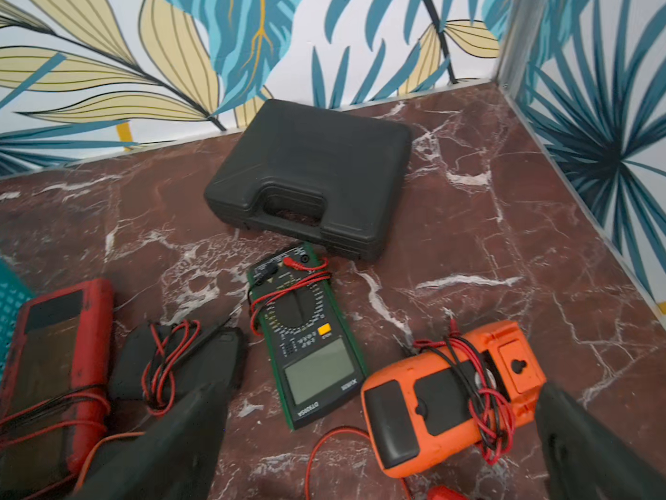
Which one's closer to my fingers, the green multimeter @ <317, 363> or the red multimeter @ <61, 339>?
The answer is the green multimeter.

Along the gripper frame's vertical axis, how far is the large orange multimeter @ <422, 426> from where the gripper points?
That's 182 mm down, gripper frame.

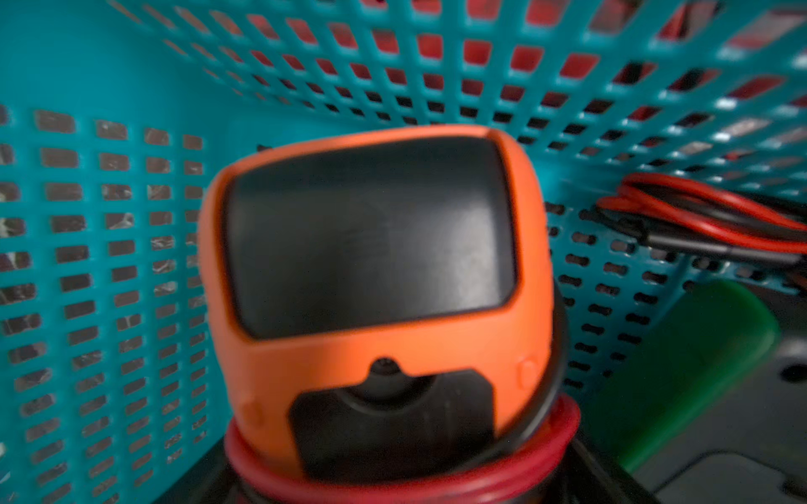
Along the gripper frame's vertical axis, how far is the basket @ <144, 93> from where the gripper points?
That's 90 mm up, gripper frame.

